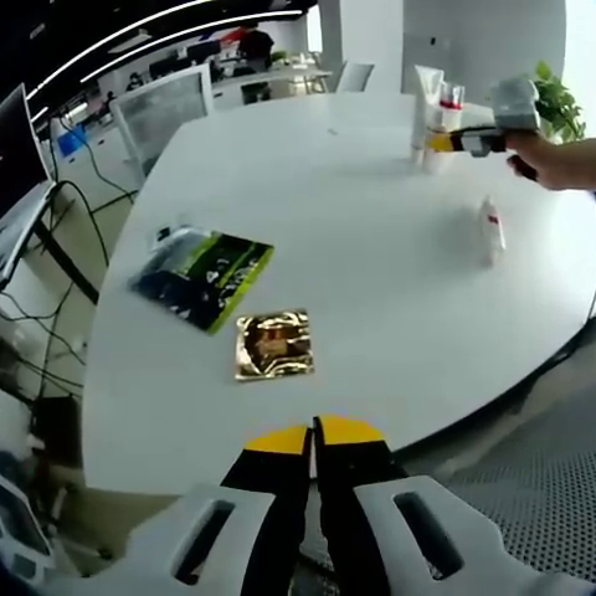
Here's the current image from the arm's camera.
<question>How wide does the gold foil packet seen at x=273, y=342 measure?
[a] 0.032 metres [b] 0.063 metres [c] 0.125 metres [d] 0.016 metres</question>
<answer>b</answer>
